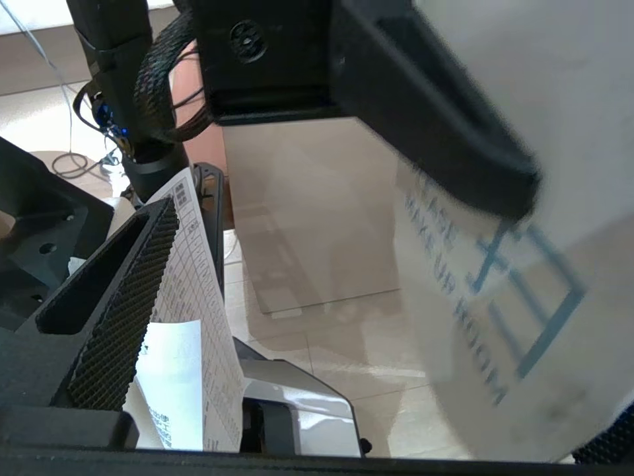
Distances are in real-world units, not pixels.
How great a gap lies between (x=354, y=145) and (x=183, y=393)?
0.646 metres

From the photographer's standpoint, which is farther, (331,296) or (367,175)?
(331,296)

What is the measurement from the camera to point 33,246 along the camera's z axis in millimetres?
206

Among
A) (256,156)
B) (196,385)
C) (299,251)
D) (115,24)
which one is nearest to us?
(196,385)

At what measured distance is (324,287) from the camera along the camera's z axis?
3.560 feet

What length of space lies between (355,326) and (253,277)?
286 mm

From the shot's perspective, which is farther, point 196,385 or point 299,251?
point 299,251

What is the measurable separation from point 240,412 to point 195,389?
25.2 centimetres

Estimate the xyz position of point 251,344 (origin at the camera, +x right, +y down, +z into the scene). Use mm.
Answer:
(-170, 274, 1079)

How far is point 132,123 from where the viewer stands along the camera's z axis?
1.422 feet

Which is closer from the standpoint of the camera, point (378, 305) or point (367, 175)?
point (367, 175)

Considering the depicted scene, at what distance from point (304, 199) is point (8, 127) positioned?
173.7 centimetres

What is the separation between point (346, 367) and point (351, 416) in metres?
0.306

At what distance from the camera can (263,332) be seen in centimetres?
110.0

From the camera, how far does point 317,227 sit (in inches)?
36.47

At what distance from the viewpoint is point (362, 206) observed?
91.0cm

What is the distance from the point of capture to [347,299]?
1129mm

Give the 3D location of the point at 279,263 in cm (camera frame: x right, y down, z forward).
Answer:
(-9.2, 6.0, 98.7)

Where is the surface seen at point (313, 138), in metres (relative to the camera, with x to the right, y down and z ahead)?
(-0.009, -0.179, 0.767)

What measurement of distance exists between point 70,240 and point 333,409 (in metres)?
0.580

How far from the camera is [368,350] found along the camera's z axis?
1.020m

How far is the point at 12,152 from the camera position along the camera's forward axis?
204 millimetres

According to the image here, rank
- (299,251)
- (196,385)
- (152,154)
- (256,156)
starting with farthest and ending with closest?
(299,251)
(256,156)
(152,154)
(196,385)
